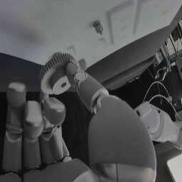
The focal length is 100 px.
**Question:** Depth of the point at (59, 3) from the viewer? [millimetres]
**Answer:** 100mm

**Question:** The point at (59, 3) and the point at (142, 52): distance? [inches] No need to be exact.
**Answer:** 20in

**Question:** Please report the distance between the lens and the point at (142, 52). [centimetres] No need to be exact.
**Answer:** 48cm

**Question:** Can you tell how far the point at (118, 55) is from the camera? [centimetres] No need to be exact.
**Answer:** 40cm

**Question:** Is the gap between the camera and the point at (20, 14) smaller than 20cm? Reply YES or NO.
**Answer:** YES

